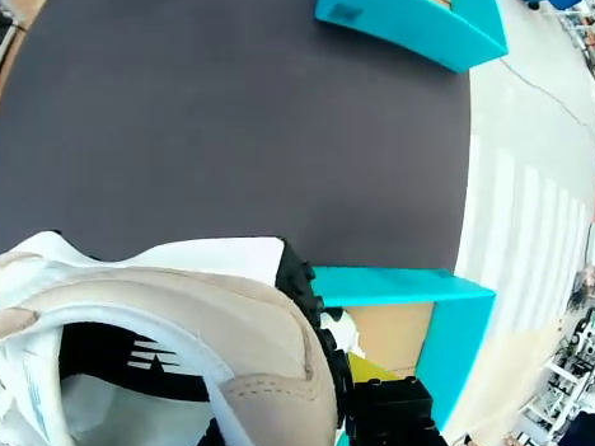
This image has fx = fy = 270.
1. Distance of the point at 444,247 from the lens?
44.0 cm
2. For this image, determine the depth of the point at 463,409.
170.1 cm
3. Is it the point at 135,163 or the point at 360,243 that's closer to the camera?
The point at 135,163
